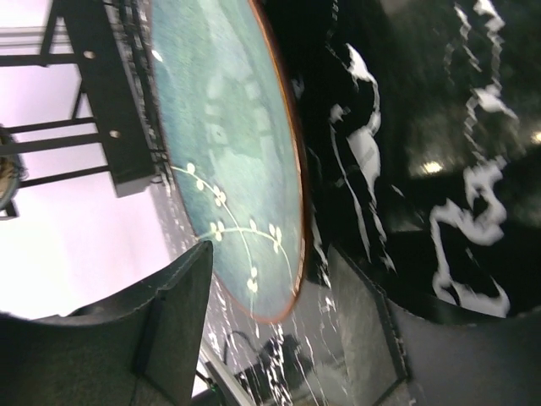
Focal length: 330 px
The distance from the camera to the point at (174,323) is 93 millimetres.
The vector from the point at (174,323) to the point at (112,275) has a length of 761 millimetres.
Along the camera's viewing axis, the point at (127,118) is 397 millimetres out.
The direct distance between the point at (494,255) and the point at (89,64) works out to 442 millimetres.
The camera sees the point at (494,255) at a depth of 87 millimetres.
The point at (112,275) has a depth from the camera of 760 millimetres.
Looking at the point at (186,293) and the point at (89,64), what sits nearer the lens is the point at (186,293).
